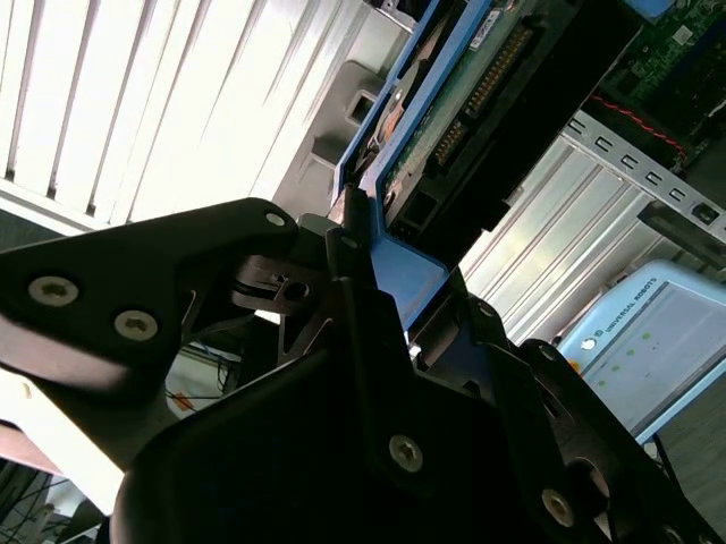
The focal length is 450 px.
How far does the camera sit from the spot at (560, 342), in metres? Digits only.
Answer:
0.53
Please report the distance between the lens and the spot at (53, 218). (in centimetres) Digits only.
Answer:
47
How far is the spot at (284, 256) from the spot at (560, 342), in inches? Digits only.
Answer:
20
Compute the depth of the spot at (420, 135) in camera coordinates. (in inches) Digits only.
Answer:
6
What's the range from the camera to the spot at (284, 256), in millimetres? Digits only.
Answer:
106
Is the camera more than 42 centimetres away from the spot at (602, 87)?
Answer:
no
